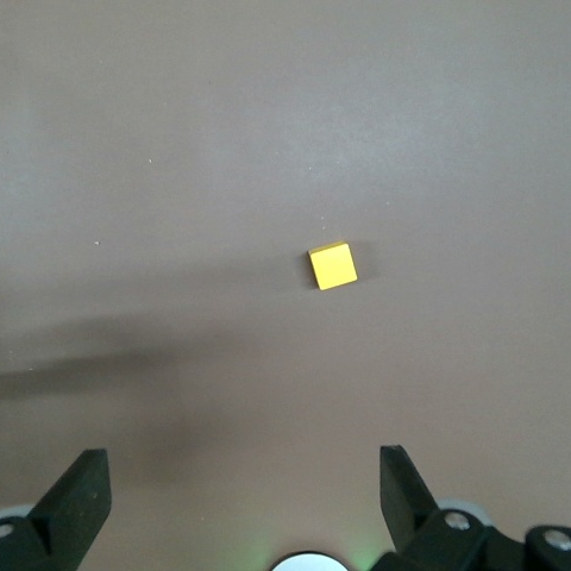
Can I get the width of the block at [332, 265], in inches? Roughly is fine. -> 2 in.
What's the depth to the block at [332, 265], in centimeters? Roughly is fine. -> 60 cm.
